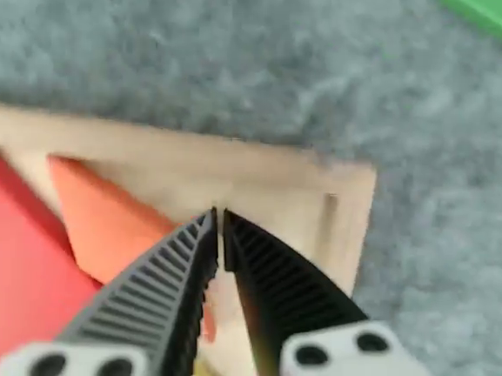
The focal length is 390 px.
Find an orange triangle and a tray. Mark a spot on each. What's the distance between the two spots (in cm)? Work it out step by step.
Orange triangle: pixel (103, 219), depth ≈ 11.3 cm
Tray: pixel (243, 154), depth ≈ 10.4 cm
Gap across the image ≈ 4.4 cm
Depth gap = 11.3 − 10.4 = 0.9 cm
Distance = √(gap across the image² + depth gap²) = √(4.4² + 0.9²) = 4.5 cm
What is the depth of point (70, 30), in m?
0.101
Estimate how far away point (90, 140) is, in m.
0.107
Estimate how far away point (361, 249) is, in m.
0.111
